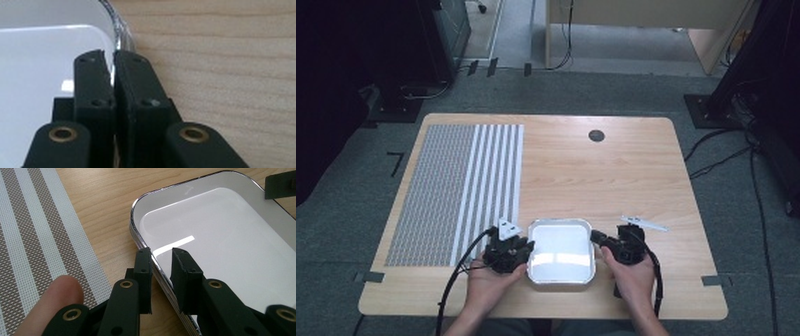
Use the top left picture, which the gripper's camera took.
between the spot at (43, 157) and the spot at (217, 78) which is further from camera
spot at (217, 78)
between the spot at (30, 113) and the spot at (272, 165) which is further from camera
spot at (30, 113)
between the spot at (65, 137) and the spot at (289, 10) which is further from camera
spot at (289, 10)
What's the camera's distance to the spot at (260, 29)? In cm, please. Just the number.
13.5
